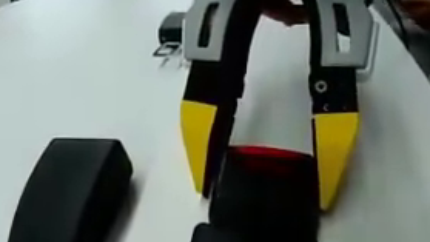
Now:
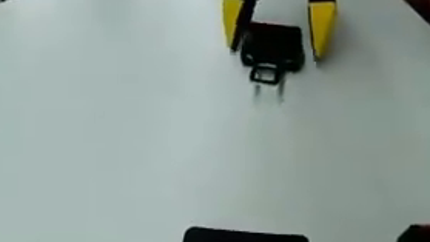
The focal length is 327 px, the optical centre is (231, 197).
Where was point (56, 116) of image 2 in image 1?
[22, 86]
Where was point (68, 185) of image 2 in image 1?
[16, 128]
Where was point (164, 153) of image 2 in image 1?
[82, 103]
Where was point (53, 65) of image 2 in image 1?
[30, 51]
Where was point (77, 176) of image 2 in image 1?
[23, 122]
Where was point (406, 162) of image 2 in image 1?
[275, 103]
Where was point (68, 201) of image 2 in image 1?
[12, 137]
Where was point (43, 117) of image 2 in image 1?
[13, 87]
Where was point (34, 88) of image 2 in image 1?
[13, 68]
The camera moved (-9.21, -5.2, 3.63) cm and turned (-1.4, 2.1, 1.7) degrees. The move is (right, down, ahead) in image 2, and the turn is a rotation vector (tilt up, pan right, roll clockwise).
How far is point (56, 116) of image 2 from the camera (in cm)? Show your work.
In image 1: (22, 86)
Lens distortion: too large to triangulate
Depth ≈ 22.9 cm
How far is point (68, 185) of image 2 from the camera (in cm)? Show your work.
In image 1: (16, 128)
Lens distortion: too large to triangulate
Depth ≈ 18.5 cm
